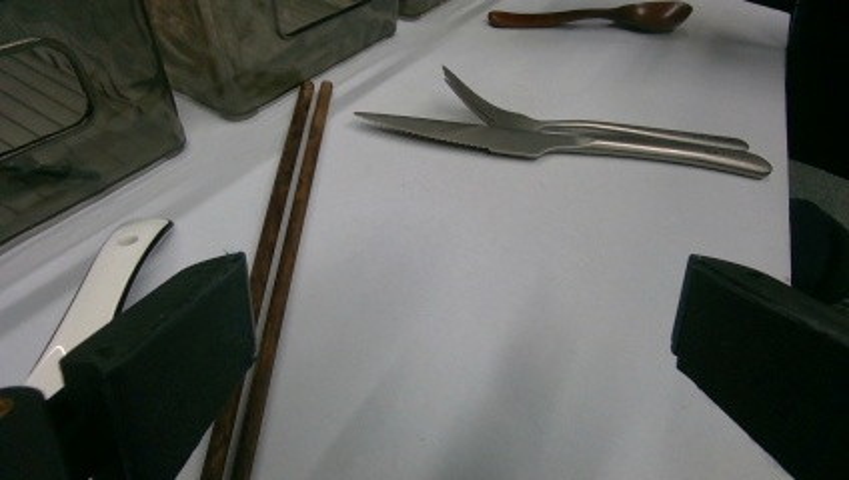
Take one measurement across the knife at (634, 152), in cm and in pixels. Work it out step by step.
Physical size: about 20.9 cm
Endpoints: (399, 131), (770, 165)
Size in pixels = sqrt((770 - 399)^2 + (165 - 131)^2) = 373 px
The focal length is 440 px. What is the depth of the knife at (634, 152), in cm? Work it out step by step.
Distance from the camera = focal length * physical size / size in pixels = 440 * 20.9 / 373 = 24.7 cm
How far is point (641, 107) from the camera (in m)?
0.28
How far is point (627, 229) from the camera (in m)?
0.20
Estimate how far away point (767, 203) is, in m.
0.23
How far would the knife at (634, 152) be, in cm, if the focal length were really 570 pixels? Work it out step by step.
Distance from the camera = focal length * physical size / size in pixels = 570 * 20.9 / 373 = 31.9 cm
